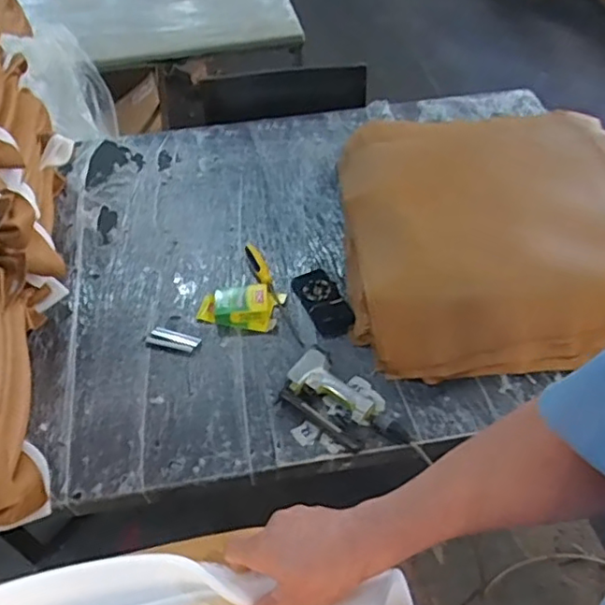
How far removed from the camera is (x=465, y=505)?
0.460m

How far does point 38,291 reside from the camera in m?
1.306

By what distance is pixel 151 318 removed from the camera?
4.177ft

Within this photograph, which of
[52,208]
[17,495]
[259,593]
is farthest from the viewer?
[52,208]

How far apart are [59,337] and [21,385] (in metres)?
0.141

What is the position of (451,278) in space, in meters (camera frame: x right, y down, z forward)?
(0.280, -0.045, 1.147)

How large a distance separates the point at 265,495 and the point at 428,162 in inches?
40.74

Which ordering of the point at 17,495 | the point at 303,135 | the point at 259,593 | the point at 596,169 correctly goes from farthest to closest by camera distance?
the point at 303,135 > the point at 596,169 > the point at 17,495 > the point at 259,593

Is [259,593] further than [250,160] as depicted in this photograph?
No

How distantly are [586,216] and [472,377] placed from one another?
40.5cm

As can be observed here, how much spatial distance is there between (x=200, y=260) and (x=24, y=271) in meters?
0.368

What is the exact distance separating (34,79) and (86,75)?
0.177m

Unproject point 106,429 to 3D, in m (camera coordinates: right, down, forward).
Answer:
(-0.357, 0.231, 1.095)

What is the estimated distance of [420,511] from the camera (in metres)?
0.474

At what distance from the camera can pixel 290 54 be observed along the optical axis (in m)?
2.413

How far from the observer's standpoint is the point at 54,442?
108.2cm

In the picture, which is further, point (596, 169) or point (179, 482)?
point (596, 169)

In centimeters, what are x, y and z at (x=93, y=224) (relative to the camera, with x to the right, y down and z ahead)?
(-49.4, -18.3, 144.5)

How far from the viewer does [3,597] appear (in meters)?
0.532

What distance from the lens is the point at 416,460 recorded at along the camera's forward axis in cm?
111.0

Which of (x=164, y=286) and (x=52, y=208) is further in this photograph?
(x=52, y=208)

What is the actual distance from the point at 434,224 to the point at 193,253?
21.41 inches

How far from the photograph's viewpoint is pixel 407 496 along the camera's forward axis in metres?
0.490
